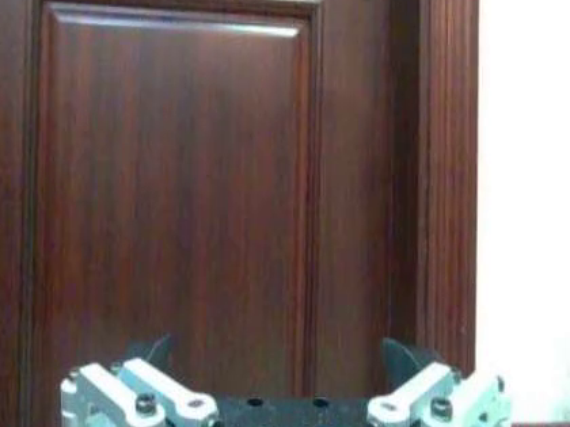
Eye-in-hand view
point (156, 247) depth (from camera): 0.649 m
lens-to-point (284, 298) distance: 0.683 m
camera-to-point (318, 263) distance: 0.691 m
estimated 3D distance, point (60, 73) to point (107, 38): 0.079 m
point (525, 190) distance to camera: 0.639 m
point (304, 144) observed depth: 0.688 m
point (107, 38) depth value: 0.635 m
distance camera to point (60, 73): 0.622 m
